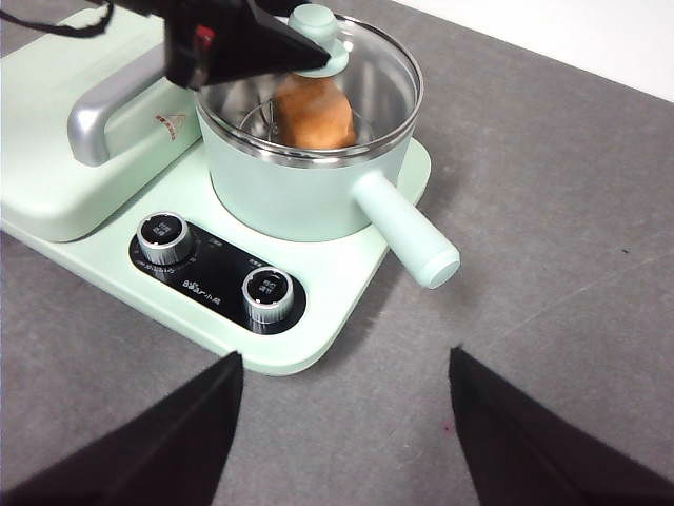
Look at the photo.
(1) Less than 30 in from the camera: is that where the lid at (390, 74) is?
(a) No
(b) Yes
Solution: (b) Yes
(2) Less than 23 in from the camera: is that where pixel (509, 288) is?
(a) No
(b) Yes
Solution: (b) Yes
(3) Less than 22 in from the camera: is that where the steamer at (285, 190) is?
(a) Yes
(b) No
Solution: (a) Yes
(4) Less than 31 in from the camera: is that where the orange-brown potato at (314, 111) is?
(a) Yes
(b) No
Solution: (a) Yes
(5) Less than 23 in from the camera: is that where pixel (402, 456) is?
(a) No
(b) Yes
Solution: (b) Yes
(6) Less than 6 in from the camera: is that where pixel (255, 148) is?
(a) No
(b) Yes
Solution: (a) No
